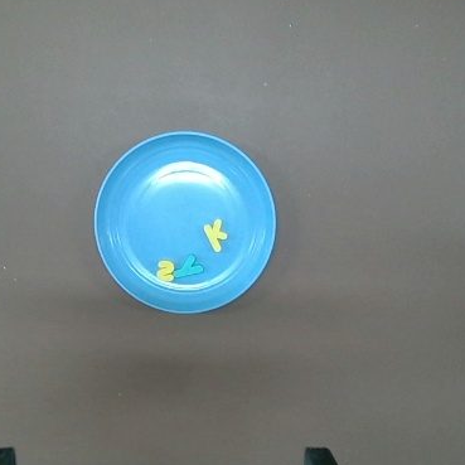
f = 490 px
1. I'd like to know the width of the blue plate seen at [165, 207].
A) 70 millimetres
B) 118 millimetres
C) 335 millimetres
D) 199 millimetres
D
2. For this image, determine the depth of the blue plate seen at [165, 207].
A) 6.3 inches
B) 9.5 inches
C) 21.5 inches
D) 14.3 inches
C
